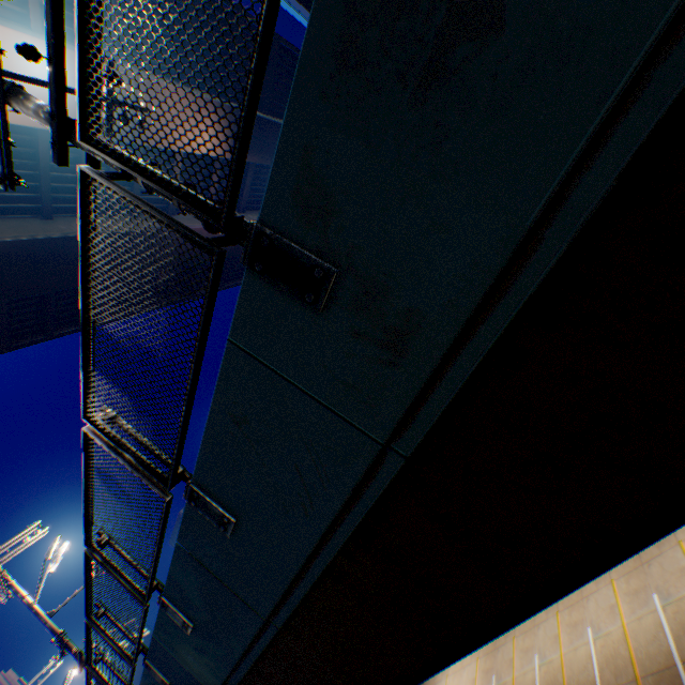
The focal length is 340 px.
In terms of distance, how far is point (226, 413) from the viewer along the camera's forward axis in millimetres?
2627

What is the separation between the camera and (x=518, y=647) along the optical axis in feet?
50.9

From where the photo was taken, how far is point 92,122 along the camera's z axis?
80.0 inches

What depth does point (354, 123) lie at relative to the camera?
1.54 meters

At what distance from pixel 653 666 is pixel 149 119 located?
2388cm

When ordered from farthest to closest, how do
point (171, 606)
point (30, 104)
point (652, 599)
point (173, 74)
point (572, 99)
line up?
point (173, 74) → point (652, 599) → point (171, 606) → point (30, 104) → point (572, 99)

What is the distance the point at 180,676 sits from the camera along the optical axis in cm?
528

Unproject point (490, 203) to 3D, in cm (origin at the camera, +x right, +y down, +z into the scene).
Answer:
(61, -57, 142)

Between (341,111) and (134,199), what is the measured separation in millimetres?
1361

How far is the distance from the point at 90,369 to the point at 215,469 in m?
1.42

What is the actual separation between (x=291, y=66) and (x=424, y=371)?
76.0 ft

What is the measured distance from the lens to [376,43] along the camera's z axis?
4.60 feet

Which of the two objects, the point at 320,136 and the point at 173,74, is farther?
the point at 173,74

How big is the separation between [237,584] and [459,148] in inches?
164

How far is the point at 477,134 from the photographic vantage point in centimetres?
136

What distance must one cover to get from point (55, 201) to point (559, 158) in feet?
54.2

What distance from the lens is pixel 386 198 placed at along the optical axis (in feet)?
5.21

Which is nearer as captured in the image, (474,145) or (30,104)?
(474,145)

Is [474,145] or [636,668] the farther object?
[636,668]

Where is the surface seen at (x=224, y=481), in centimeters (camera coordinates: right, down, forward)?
(-102, 119, 295)

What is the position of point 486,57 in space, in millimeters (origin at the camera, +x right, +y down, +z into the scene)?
(533, -1056, 1269)

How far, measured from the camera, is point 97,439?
337 cm

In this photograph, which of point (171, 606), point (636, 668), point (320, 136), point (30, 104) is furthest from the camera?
point (636, 668)
